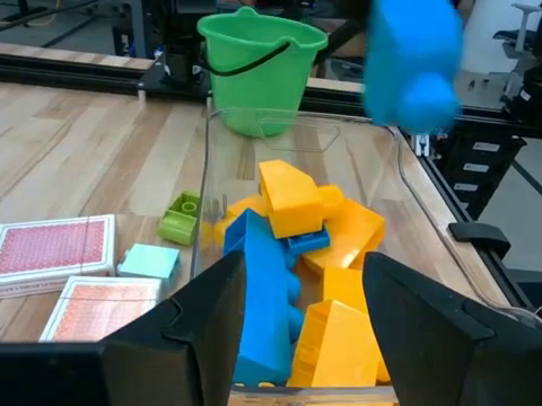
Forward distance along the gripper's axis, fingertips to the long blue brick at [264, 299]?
~10.8 cm
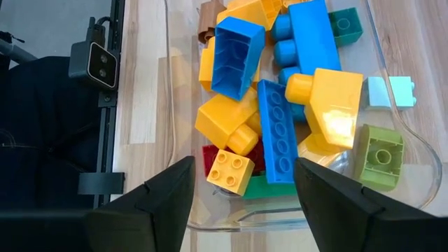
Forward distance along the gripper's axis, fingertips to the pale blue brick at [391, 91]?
~13.2 cm
